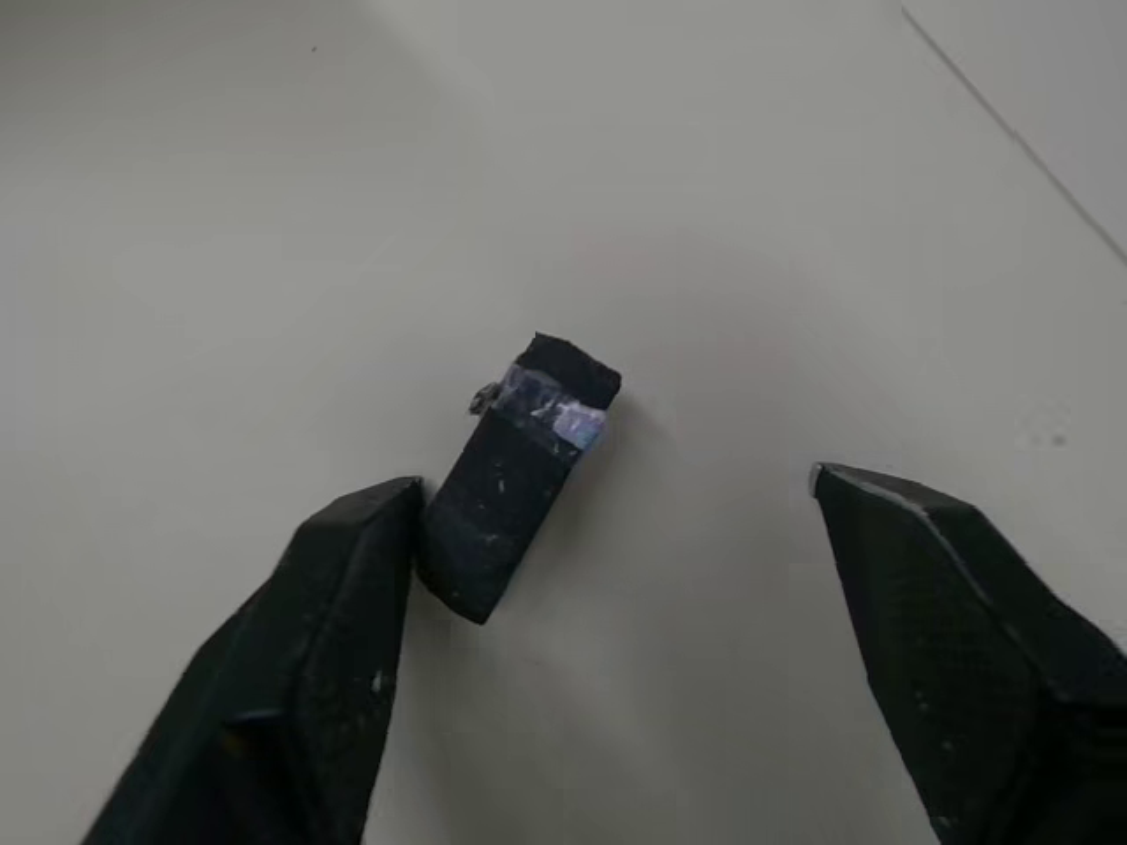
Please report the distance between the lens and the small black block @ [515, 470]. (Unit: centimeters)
Around 9.0 cm.
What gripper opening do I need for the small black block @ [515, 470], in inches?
About 0.6 in, judging by the image.
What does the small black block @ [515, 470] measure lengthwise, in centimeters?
It comes to about 3.8 cm.
